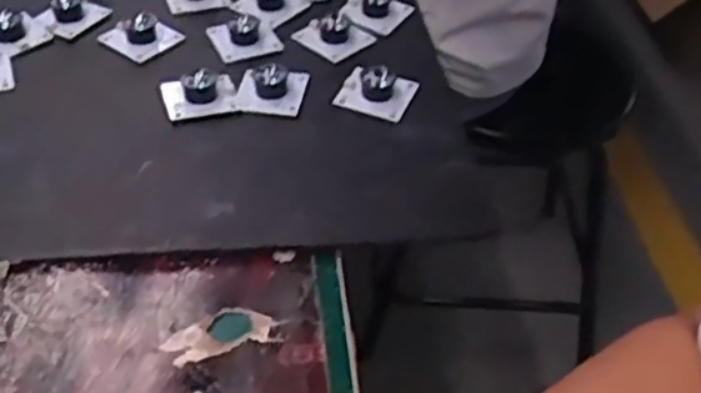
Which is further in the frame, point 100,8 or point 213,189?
point 100,8

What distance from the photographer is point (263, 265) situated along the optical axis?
426mm

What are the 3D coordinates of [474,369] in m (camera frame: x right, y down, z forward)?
(0.191, 0.269, 1.282)

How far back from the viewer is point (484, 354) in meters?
1.27

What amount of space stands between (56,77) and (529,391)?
0.98m

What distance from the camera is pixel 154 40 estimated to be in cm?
55.4

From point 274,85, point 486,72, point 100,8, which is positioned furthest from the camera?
point 486,72

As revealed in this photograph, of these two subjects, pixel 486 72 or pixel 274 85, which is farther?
pixel 486 72

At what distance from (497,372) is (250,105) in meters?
0.90

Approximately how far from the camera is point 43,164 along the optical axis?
466mm

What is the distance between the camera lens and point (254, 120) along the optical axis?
1.661 ft

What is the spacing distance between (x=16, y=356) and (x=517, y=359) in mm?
1007

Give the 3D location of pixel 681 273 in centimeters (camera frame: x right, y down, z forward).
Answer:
(50.1, 11.7, 126.6)

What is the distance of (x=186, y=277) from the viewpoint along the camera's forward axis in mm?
417

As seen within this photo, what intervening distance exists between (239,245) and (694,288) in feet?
3.42

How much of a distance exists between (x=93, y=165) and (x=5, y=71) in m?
0.11

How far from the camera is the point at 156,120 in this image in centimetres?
50.3

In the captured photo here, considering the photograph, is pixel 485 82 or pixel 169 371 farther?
pixel 485 82

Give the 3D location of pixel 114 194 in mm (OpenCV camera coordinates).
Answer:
(-132, -1, 455)

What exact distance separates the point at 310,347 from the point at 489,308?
2.847 ft

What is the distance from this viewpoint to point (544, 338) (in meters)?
1.27

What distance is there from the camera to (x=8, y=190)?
1.487 feet

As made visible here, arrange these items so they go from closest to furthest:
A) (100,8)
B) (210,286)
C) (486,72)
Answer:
(210,286) < (100,8) < (486,72)
